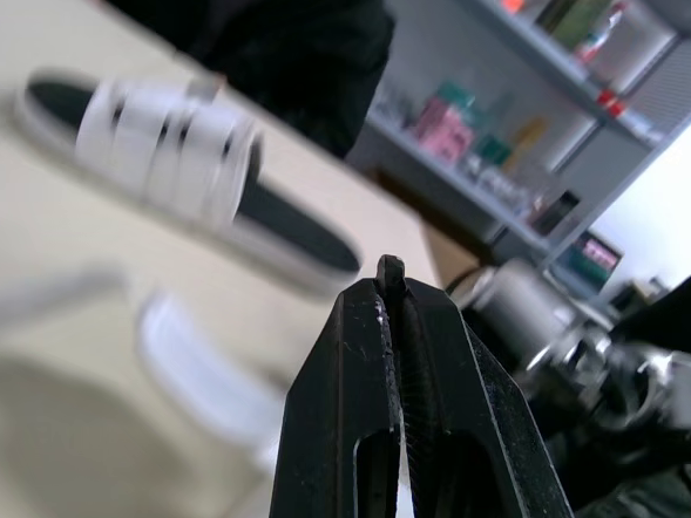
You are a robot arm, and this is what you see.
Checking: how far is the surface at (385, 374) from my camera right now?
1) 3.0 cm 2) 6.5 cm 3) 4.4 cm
2
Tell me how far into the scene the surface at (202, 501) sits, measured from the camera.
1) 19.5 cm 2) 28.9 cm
1
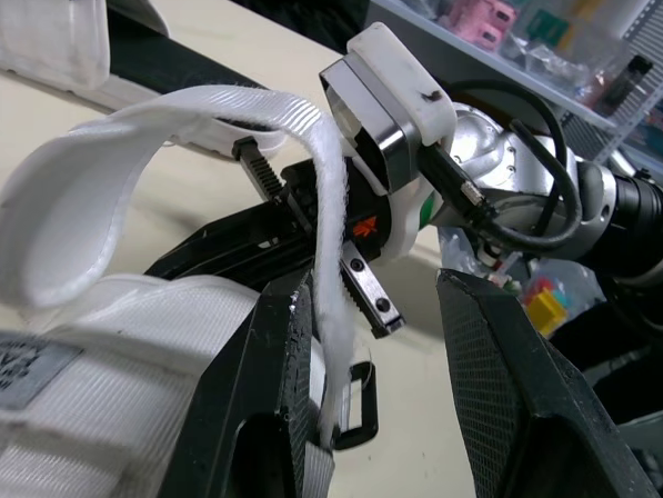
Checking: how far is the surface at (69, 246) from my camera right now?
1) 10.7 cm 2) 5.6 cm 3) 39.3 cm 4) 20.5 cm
1
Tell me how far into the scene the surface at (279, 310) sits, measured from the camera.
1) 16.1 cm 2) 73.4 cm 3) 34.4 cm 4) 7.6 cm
4
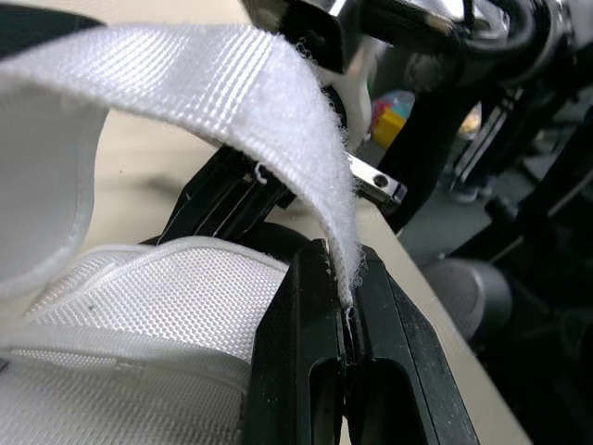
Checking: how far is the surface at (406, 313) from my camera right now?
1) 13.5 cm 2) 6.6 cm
2
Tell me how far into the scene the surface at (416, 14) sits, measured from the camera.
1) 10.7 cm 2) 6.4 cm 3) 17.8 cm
1
